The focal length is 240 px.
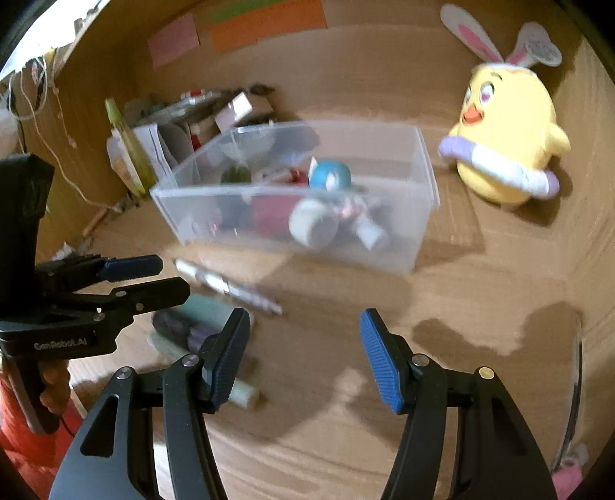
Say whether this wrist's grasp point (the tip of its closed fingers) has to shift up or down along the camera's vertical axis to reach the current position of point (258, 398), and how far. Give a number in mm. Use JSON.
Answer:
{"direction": "down", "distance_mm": 58}

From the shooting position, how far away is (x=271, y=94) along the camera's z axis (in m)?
0.341

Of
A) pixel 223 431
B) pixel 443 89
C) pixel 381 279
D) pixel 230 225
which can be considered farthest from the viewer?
pixel 443 89

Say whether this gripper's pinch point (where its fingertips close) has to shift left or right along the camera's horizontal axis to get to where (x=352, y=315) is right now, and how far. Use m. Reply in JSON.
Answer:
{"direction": "right", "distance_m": 0.035}

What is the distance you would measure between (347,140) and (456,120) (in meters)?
0.196

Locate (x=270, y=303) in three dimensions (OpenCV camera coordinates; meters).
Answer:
(-0.025, 0.036, 0.177)

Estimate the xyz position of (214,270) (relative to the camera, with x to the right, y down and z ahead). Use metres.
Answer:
(-0.088, 0.015, 0.223)

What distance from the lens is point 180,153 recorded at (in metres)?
0.327

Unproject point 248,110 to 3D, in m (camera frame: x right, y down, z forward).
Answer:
(-0.083, -0.220, 0.307)

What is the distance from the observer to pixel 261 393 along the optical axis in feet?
0.452

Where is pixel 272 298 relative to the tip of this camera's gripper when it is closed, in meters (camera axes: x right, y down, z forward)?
(-0.026, -0.001, 0.061)

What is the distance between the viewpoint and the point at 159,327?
15.3cm

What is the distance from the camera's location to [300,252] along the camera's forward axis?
211 millimetres

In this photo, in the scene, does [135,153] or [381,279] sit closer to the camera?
[381,279]

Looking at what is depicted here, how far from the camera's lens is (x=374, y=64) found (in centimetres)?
25.3

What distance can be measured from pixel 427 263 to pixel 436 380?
14.5cm

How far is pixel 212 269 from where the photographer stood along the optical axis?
0.225 m

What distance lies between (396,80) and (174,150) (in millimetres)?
361

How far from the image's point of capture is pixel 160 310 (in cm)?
16.5

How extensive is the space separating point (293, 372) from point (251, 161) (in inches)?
11.62

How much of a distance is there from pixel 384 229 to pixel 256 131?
23.3 centimetres

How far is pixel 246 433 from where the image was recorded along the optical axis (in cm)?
11.8

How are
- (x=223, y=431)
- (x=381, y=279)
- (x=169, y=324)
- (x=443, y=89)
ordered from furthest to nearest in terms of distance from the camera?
(x=443, y=89) → (x=381, y=279) → (x=169, y=324) → (x=223, y=431)

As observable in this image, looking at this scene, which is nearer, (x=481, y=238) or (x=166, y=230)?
(x=481, y=238)

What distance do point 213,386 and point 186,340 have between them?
0.100 m

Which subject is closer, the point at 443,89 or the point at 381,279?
the point at 381,279

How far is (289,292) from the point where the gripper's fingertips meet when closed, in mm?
64
